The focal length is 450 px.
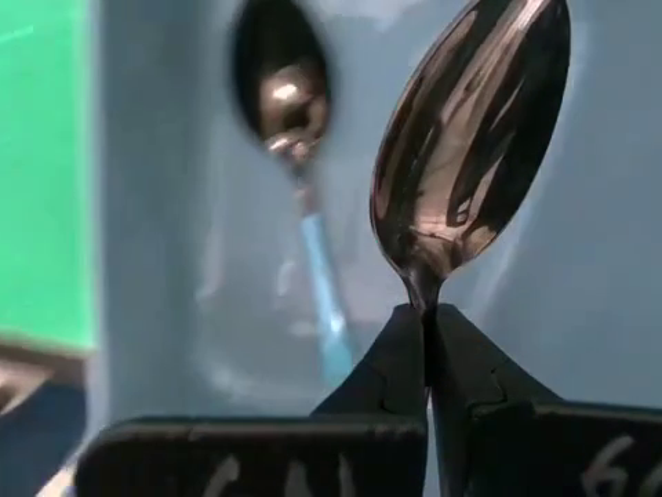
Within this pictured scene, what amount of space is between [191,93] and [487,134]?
138mm

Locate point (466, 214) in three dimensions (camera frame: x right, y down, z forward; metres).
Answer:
(0.031, -0.008, 0.098)

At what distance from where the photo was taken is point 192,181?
205 mm

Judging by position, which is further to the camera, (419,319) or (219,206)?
(219,206)

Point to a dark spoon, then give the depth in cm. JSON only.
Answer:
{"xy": [473, 131], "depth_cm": 9.2}

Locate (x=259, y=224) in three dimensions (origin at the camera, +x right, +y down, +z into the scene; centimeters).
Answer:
(-3.4, -1.2, 21.9)

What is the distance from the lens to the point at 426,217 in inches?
3.84

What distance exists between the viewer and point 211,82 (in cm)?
19.1

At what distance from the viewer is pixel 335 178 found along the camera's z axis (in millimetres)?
209

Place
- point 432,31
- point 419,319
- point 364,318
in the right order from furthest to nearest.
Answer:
point 364,318
point 432,31
point 419,319

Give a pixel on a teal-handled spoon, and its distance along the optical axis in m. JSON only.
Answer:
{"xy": [284, 97], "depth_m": 0.188}

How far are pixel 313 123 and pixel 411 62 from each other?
4.9 cm

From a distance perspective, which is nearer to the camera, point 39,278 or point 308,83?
point 308,83

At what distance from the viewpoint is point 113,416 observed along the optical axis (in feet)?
0.565

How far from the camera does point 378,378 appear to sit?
0.068 metres

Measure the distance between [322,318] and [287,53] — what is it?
0.425 feet

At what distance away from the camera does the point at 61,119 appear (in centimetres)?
20.4

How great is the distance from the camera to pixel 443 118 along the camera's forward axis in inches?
3.57
